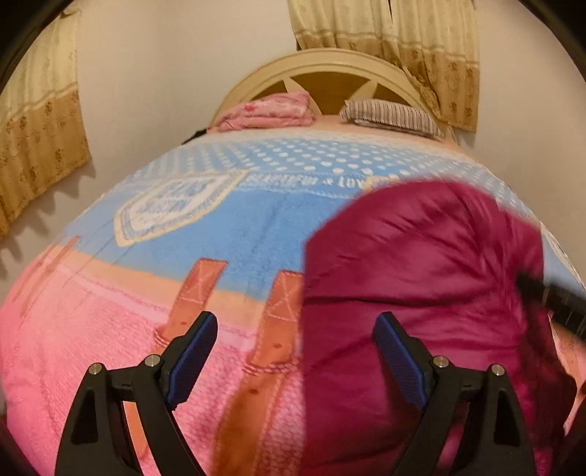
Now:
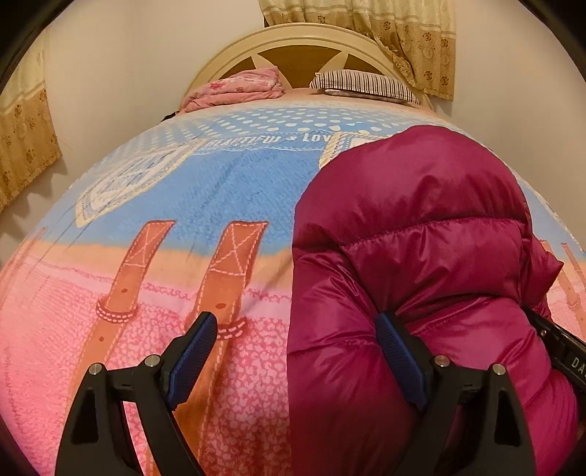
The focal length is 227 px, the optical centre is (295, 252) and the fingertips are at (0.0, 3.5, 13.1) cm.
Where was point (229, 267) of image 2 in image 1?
[283, 313]
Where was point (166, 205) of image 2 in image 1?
[216, 243]
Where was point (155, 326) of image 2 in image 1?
[219, 358]
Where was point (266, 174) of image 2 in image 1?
[308, 222]
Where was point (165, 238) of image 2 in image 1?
[219, 278]
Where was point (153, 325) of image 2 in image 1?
[217, 357]
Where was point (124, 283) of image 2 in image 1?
[182, 316]
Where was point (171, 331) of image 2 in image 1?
[233, 364]
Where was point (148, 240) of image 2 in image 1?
[202, 277]
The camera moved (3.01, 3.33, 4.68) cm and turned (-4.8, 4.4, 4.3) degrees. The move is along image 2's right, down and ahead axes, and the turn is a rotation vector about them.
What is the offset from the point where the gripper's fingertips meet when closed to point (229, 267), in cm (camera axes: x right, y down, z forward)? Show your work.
Same point in image 1: (283, 313)
Lens distortion: small
Without the rotation = (283, 313) rotated by (4.8, -4.4, -4.3) degrees = (270, 295)
Parallax in x = 270 − 229 = 41 px
Pixels from centre = 270 − 295 = -25 px
Depth = (focal length × move right − pixels from centre × move ahead) / parallax = (227 × 3.01 − (-25) × 4.68) / 41 = (683.27 − (-117)) / 41 = 800.27 / 41 = 19.5 cm
Right of the camera ≈ -5.8 cm
Down from the camera ≈ 1.4 cm
From the fingertips = (right, down, depth) − fingertips = (-5.8, 1.4, 19.5) − (0.0, 3.5, 13.1) = (-5.8, -2.1, 6.4) cm
Would closing now pinch that exact spot? no
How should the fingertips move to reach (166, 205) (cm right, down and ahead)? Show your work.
Same point in image 1: (216, 243)
Lens distortion: too large to triangulate
Depth ≈ 26.8 cm
Right of the camera ≈ -17.5 cm
Down from the camera ≈ -6.4 cm
From the fingertips = (right, down, depth) − fingertips = (-17.5, -6.4, 26.8) − (0.0, 3.5, 13.1) = (-17.5, -9.9, 13.7) cm
Would closing now pinch that exact spot? no
